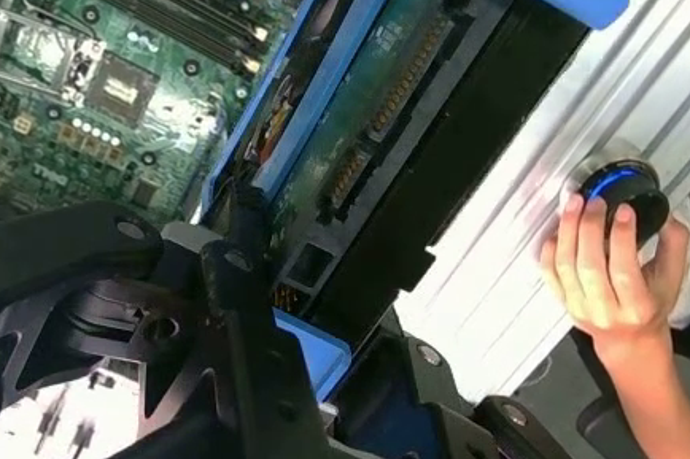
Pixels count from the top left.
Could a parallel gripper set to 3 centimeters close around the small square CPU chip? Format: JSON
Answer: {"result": false}
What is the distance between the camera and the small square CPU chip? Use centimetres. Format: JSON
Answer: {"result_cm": 44.5}
